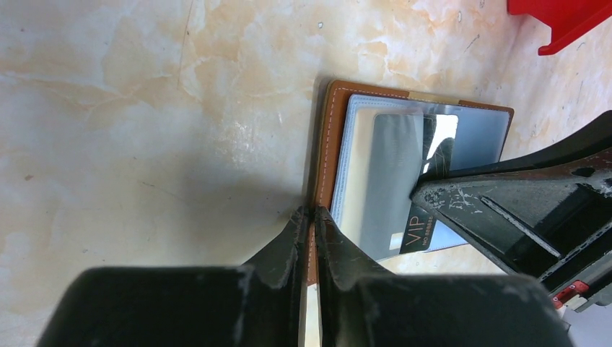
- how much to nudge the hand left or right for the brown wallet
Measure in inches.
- right: 0.5 in
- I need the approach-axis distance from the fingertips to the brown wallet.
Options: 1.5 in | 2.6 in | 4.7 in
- 1.5 in
